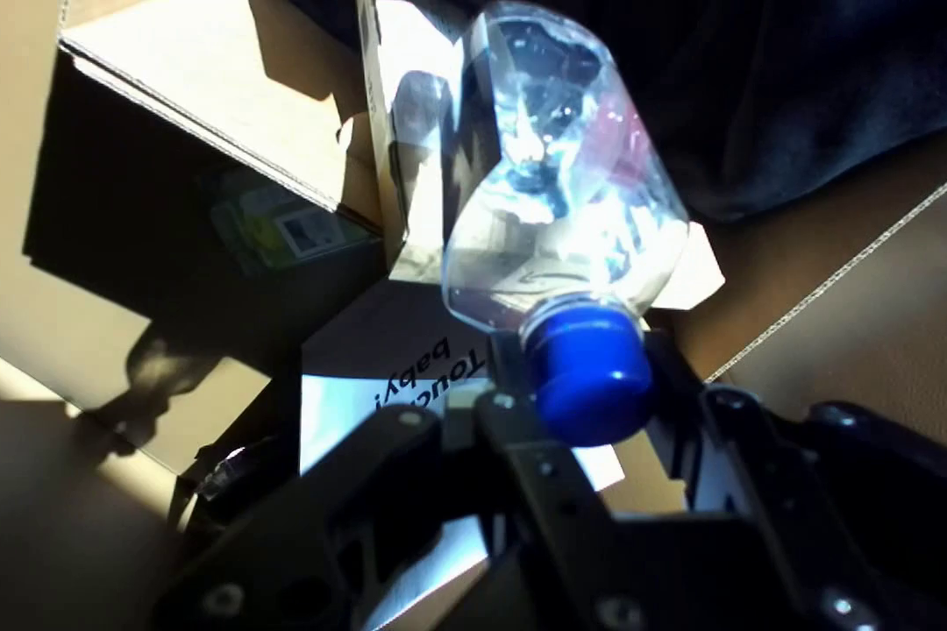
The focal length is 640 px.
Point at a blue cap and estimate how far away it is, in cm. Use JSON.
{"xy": [587, 360], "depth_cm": 14.7}
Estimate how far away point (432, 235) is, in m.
0.252
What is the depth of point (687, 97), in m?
0.275
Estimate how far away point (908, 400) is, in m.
0.266
